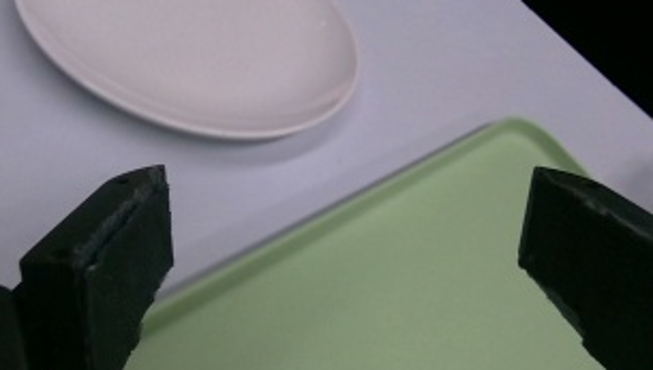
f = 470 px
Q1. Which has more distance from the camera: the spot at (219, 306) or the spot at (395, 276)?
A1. The spot at (395, 276).

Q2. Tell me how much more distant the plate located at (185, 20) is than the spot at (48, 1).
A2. 41 millimeters.

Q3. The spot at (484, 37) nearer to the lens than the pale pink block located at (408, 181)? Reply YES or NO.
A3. No pale pink block in this image.

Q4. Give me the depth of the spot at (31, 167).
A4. 193 millimeters.

